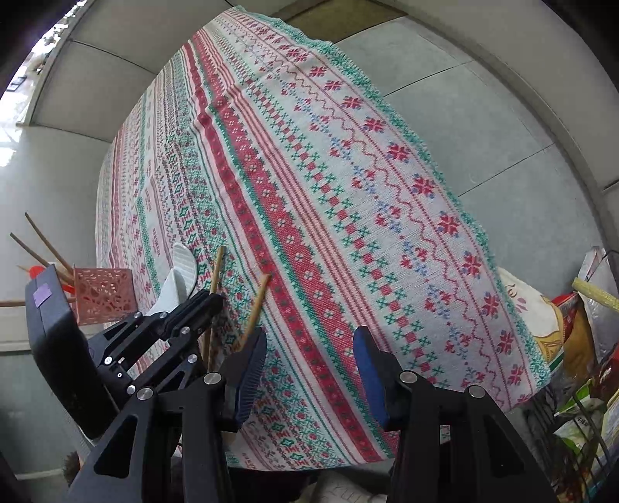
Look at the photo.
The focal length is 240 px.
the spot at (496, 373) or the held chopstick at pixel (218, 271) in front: The spot at (496, 373).
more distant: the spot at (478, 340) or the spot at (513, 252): The spot at (513, 252).
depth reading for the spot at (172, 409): 6 centimetres.
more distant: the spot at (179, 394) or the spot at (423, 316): The spot at (423, 316).
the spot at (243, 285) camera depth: 19 centimetres.
